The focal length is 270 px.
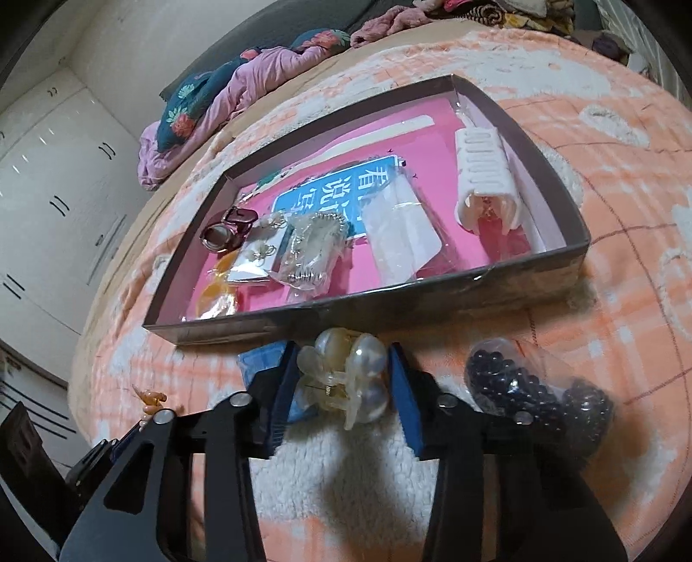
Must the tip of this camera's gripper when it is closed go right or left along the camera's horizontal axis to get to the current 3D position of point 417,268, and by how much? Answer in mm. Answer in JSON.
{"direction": "right", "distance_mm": 31}

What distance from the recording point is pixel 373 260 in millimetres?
148

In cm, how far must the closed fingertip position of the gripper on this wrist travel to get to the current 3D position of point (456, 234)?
8.8

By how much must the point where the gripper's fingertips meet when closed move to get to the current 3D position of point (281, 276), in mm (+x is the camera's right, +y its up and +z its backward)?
(-36, 41, -18)

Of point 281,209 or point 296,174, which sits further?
point 296,174

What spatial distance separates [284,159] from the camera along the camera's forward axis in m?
0.286

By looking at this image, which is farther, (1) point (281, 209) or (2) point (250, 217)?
(1) point (281, 209)

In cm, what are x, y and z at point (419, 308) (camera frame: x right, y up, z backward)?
(3.0, -1.0, -10.2)

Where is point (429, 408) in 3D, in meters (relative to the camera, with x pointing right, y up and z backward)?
(0.027, -0.040, -0.075)

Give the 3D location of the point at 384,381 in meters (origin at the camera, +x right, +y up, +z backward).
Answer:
(0.018, -0.043, -0.110)

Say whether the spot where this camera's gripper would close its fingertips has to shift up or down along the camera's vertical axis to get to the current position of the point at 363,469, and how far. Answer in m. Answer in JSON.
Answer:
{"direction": "down", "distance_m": 0.048}

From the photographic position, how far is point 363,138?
23.9 cm

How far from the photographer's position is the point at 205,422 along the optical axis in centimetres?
6.9

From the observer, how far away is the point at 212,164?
1.726ft

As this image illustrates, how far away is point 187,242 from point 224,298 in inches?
4.76

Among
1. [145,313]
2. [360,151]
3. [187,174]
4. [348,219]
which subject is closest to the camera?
[348,219]

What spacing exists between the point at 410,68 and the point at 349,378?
514mm

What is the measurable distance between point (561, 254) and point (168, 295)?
28.7 centimetres

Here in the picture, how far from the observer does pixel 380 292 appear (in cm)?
9.2

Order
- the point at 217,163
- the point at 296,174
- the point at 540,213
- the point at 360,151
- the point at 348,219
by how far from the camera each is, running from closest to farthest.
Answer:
1. the point at 540,213
2. the point at 348,219
3. the point at 360,151
4. the point at 296,174
5. the point at 217,163

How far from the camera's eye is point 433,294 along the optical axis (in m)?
0.091

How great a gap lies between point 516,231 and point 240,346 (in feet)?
0.597

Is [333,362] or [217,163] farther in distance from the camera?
[217,163]

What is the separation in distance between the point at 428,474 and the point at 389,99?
296mm

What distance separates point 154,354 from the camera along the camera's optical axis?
220mm

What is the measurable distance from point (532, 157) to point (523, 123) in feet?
0.323

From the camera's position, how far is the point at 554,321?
0.294 ft
